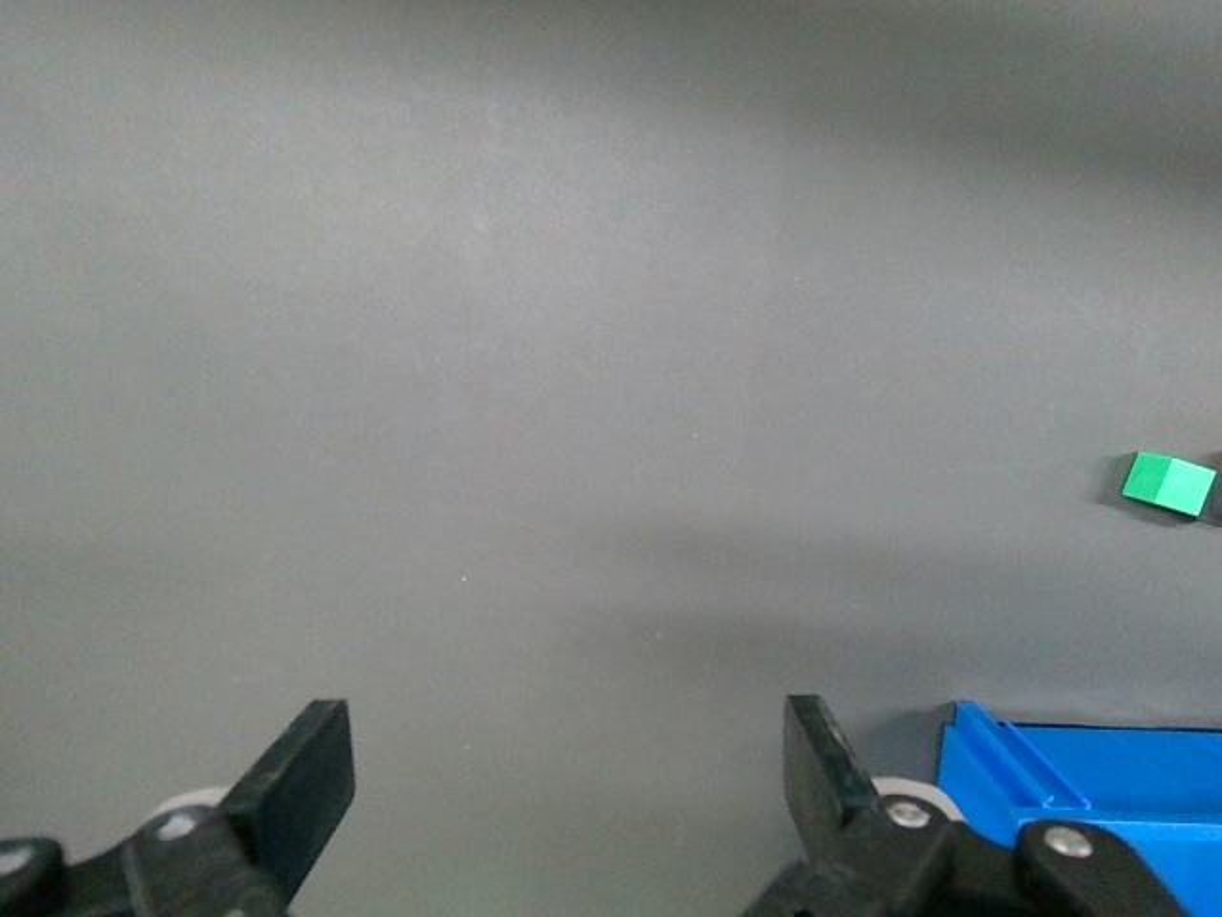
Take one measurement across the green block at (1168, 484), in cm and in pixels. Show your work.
Physical size ≈ 3.7 cm
Endpoints: (1162, 507), (1176, 459)
Apparent size = √((1176 − 1162)² + (507 − 459)²) = 50 px
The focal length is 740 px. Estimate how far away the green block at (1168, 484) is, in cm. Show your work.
Depth = focal length × physical size ÷ apparent size = 740 × 3.7 ÷ 50 = 54.8 cm
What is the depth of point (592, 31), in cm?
51.4
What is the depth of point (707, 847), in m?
0.62
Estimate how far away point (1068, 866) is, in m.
0.09
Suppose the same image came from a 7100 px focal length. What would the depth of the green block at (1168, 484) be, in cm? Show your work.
Depth = focal length × physical size ÷ apparent size = 7100 × 3.7 ÷ 50 = 525.4 cm
